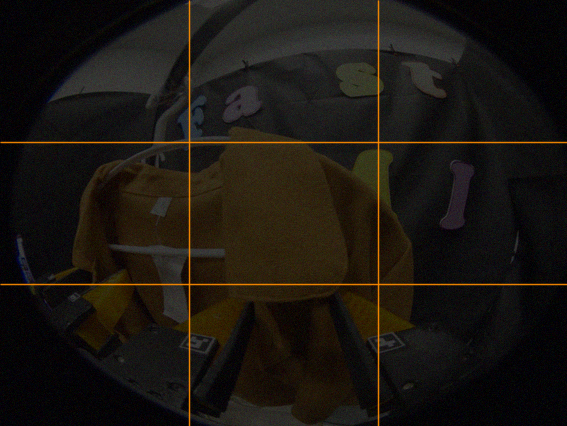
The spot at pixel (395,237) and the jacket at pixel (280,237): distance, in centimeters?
approx 8.2 cm
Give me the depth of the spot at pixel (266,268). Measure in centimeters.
About 7.5 cm.
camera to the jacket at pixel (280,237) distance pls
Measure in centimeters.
Roughly 8.1 cm.
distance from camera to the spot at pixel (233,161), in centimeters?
Approximately 10.0 cm.
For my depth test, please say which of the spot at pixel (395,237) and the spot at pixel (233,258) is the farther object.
The spot at pixel (395,237) is farther.
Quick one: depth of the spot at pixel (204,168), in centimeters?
Its depth is about 83.0 cm.
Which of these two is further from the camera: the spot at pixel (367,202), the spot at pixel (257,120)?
The spot at pixel (257,120) is more distant.
